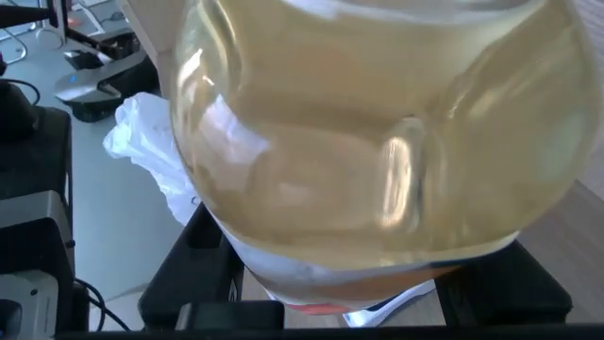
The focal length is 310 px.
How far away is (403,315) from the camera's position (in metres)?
0.314

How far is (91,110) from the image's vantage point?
62.12 inches

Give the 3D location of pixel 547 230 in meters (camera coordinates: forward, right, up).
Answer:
(0.354, 0.285, -0.072)

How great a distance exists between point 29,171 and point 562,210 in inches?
27.98

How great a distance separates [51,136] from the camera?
49.9cm

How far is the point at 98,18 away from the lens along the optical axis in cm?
216.7

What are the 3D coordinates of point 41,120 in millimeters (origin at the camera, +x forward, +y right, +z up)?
(508, -435, 81)

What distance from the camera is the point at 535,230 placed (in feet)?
1.168

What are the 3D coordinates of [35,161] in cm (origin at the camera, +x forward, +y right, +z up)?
(45.9, -40.1, 1.2)

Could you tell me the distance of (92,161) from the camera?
4.780 feet

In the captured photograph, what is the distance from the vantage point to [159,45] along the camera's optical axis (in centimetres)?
68.1

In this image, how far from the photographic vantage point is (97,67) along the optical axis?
159.3 cm

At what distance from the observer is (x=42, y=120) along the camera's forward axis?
0.511 m
